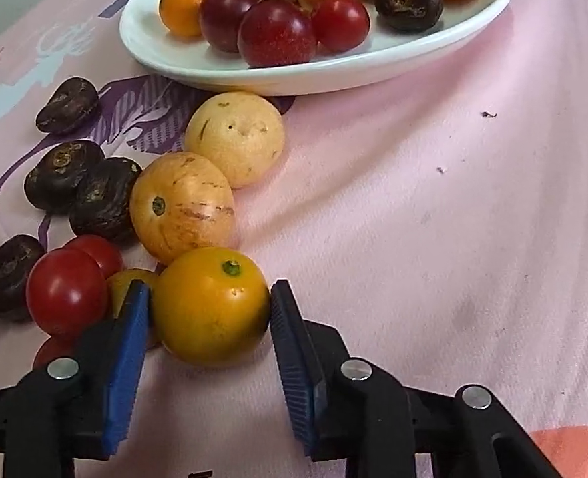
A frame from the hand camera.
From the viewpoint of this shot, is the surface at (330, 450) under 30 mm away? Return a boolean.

False

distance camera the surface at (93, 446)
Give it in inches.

2.5 in.

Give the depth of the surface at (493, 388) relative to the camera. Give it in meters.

0.108 m.

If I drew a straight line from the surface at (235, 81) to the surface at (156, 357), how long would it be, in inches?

4.5 in.

